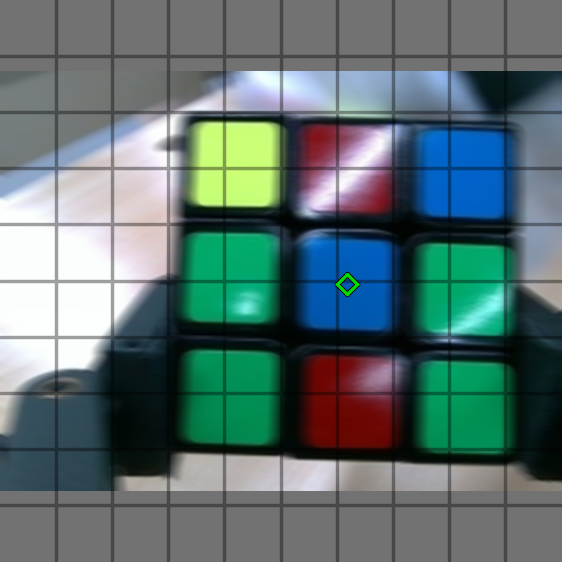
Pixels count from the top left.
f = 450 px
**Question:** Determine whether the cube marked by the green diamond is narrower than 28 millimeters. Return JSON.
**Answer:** {"estimate": false}

